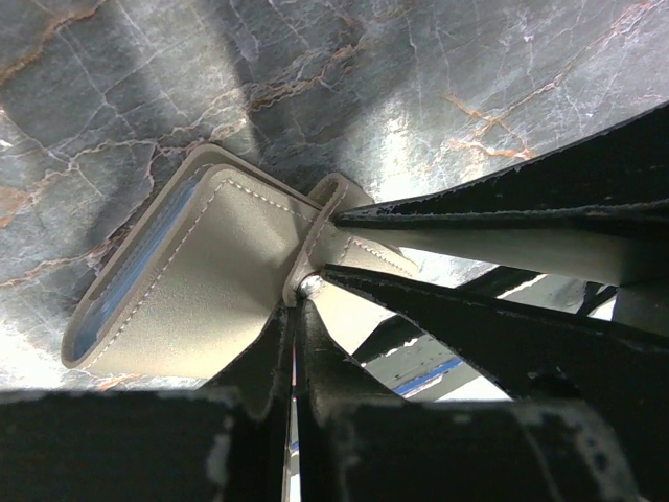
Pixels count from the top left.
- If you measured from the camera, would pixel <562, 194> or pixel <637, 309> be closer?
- Pixel <562, 194>
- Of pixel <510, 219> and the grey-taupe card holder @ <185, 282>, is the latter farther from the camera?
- Yep
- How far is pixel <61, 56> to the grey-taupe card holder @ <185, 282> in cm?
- Approx. 6.1 centimeters
